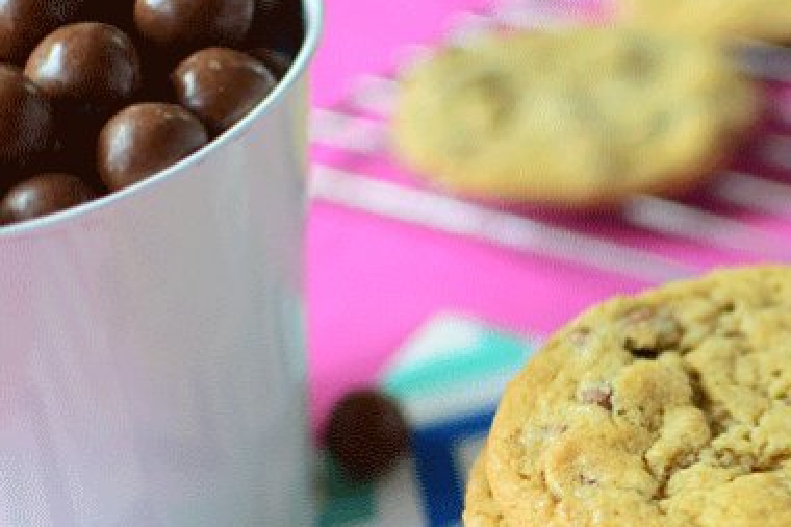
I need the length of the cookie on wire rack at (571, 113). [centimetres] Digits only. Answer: 8.4
